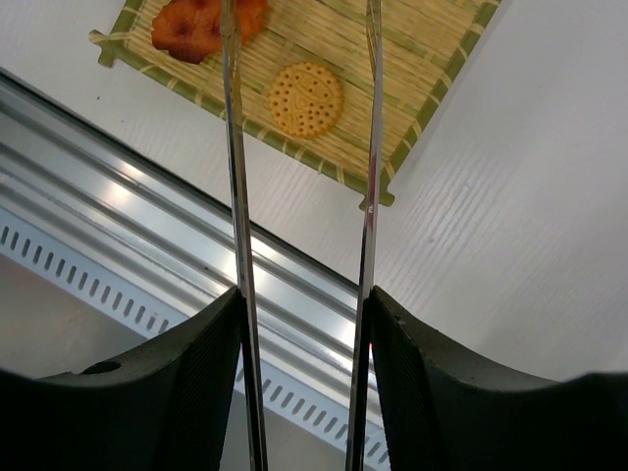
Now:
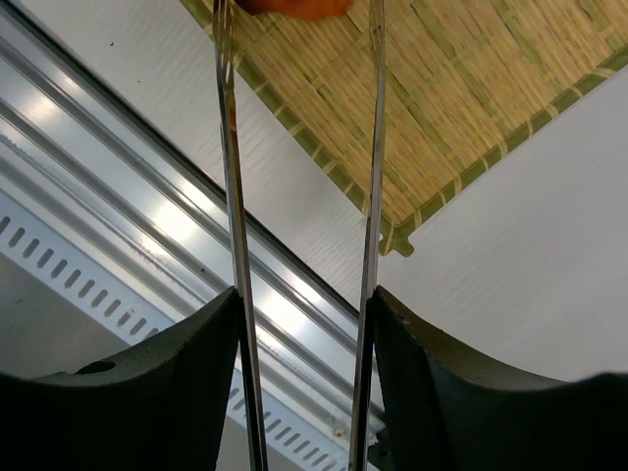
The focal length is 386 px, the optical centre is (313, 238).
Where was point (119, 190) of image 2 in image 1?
[125, 212]
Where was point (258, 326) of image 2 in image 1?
[261, 309]
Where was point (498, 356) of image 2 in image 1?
[502, 300]
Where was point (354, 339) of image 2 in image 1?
[351, 307]
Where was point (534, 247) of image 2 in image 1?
[499, 180]
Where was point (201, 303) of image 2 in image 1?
[209, 297]
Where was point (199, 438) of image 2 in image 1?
on the gripper
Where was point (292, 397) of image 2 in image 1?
[309, 375]
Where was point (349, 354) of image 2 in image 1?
[351, 323]
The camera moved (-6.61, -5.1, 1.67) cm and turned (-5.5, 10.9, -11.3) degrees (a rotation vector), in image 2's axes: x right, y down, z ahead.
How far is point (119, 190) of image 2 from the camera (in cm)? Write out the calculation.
Match in image 1: (125, 212)
Lens distortion: small
Corrected for the turn = (125, 212) rotated by (5.5, -10.9, 11.3) degrees = (34, 119)
Shift in x = 34 − 119 = -85 px
Pixels from centre = 34 − 313 = -279 px
Depth = (focal length × move right − pixels from centre × move ahead) ÷ shift = (386 × (-6.61) − (-279) × 1.67) ÷ (-85) = (-2551.46 − (-465.93)) ÷ (-85) = -2085.53 ÷ (-85) = 24.5 cm
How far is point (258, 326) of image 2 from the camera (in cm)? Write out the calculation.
Match in image 1: (261, 309)
Lens distortion: small
Corrected for the turn = (261, 309) rotated by (5.5, -10.9, 11.3) degrees = (175, 255)
Shift in x = 175 − 258 = -83 px
Pixels from centre = 175 − 313 = -138 px
Depth = (focal length × move right − pixels from centre × move ahead) ÷ shift = (386 × (-6.61) − (-138) × 1.67) ÷ (-83) = (-2551.46 − (-230.46)) ÷ (-83) = -2321 ÷ (-83) = 28.0 cm
